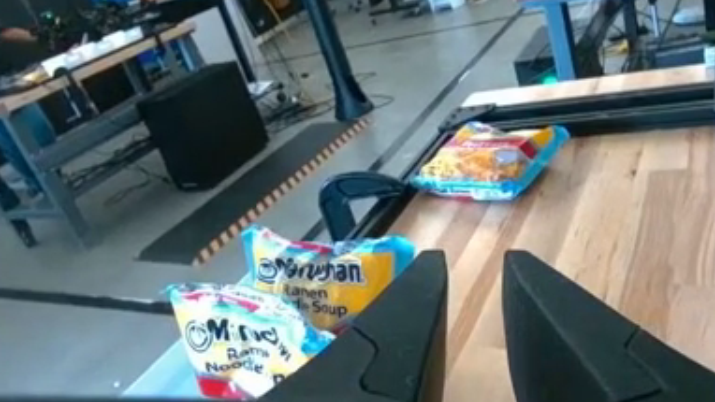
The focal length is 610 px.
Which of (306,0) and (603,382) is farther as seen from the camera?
(306,0)

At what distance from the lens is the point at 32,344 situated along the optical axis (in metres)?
2.633

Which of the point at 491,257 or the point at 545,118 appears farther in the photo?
the point at 545,118

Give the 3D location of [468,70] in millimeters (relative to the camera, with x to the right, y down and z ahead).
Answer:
(745, -873, 3961)

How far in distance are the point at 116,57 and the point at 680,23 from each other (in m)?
2.852

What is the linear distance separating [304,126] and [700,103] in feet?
11.602

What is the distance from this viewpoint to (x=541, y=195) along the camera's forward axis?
0.571 m

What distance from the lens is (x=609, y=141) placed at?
2.035 ft

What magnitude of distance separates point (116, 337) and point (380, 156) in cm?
148.8

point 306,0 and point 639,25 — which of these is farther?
point 306,0

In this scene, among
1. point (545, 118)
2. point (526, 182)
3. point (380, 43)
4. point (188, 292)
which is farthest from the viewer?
point (380, 43)

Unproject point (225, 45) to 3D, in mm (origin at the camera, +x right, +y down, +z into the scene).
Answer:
(-981, -1172, 4650)

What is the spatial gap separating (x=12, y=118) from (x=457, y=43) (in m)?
2.999

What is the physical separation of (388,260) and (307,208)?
254.0 cm

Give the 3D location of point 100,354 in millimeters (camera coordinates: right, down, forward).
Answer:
(-946, 567, 2386)

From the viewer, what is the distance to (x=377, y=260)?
371 mm

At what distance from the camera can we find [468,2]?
18.429 feet

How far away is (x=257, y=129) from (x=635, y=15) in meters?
2.273

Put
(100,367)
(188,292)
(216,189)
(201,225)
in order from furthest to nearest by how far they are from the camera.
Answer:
(216,189)
(201,225)
(100,367)
(188,292)

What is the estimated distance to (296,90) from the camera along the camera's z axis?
14.968 feet

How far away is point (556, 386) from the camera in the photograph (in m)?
0.075

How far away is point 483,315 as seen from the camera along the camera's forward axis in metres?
0.449

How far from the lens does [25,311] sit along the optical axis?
9.644 feet
